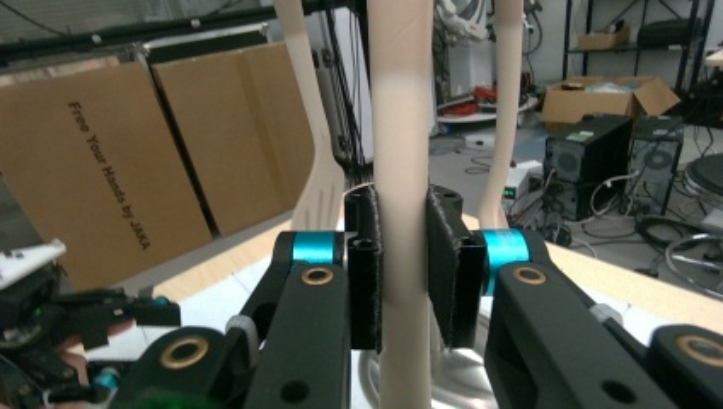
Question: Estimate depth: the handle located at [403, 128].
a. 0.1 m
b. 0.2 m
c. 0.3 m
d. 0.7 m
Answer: a

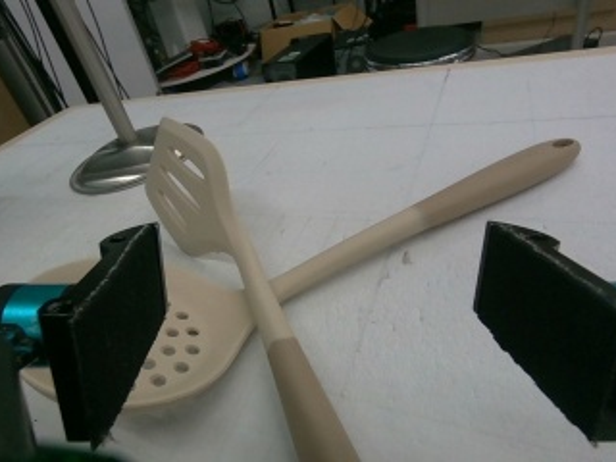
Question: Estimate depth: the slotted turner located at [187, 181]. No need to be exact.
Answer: 0.3 m

